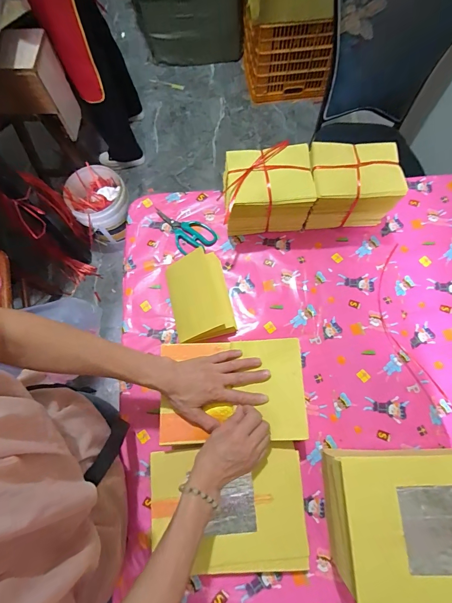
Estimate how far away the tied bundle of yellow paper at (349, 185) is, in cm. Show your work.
Edges: (314, 185), (407, 185)
Real size ≈ 19.0 cm
Apparent size = 407 − 314 = 93 px
Focal length ≈ 310 px
Depth = focal length × real size ÷ apparent size = 310 × 19.0 ÷ 93 = 63.3 cm
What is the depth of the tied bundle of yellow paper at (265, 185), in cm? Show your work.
Edges: (224, 190), (316, 190)
Real size ≈ 18.9 cm
Apparent size = 316 − 224 = 92 px
Depth = focal length × real size ÷ apparent size = 310 × 18.9 ÷ 92 = 63.7 cm
